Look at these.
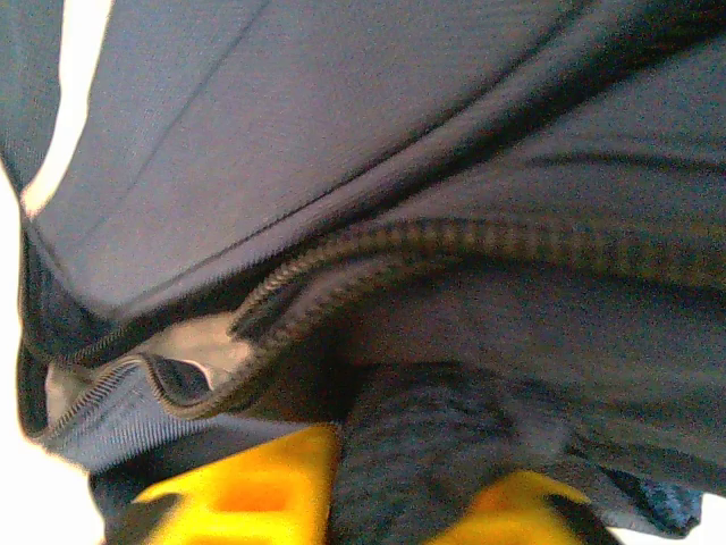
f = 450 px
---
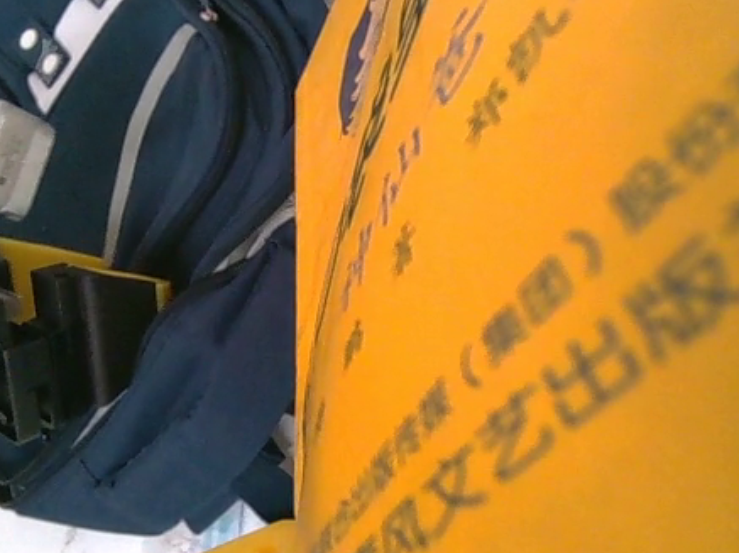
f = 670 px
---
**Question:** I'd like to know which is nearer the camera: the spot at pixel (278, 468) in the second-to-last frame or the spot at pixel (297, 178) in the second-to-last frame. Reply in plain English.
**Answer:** Looking at the spot at pixel (278, 468) in the second-to-last frame and the spot at pixel (297, 178) in the second-to-last frame, what sits nearer the lens is the spot at pixel (278, 468) in the second-to-last frame.

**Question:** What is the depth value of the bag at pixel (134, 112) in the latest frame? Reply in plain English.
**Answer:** The photo places the bag at pixel (134, 112) in the latest frame at a depth of 0.359 meters.

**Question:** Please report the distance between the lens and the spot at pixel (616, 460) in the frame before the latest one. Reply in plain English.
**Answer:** From the look of it, the spot at pixel (616, 460) in the frame before the latest one is 0.087 meters from the camera.

